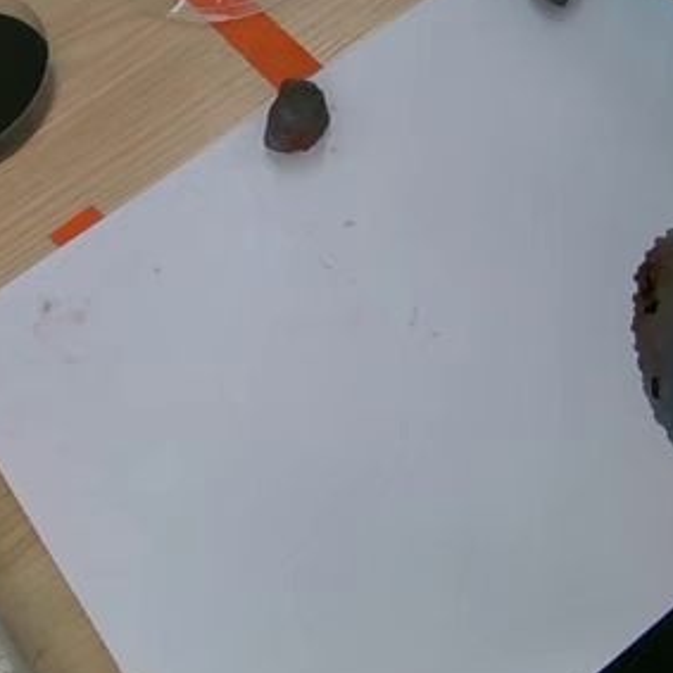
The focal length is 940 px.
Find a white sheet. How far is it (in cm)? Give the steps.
Pixel: (395, 372)
Endpoints: (330, 131), (662, 613)
Size in pixels = sqrt((662 - 330)^2 + (613 - 131)^2) = 585 px
Physical size: about 18.7 cm
Distance from the camera = focal length * physical size / size in pixels = 940 * 18.7 / 585 = 30.0 cm
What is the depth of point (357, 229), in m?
0.32
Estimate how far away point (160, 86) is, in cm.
36.6
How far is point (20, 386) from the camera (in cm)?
31.3
